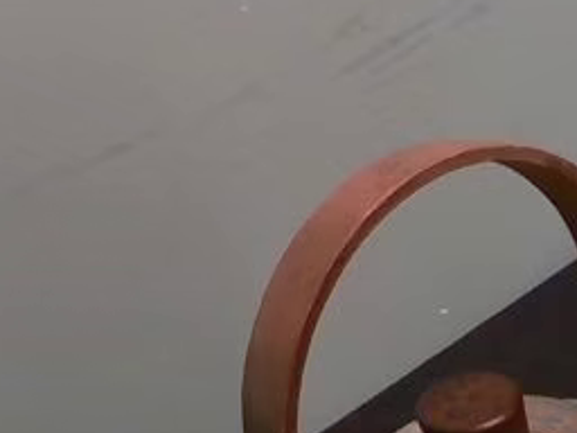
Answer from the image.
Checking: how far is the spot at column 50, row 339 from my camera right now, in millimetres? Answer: Approximately 411 millimetres.
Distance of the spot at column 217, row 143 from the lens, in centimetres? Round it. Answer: Approximately 42 centimetres.
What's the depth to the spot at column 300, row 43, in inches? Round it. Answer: Approximately 17 inches.
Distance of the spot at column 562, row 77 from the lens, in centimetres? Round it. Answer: Approximately 50 centimetres.
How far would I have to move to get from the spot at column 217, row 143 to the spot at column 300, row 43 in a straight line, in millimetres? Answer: Approximately 62 millimetres.
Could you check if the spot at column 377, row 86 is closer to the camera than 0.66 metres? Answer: Yes.
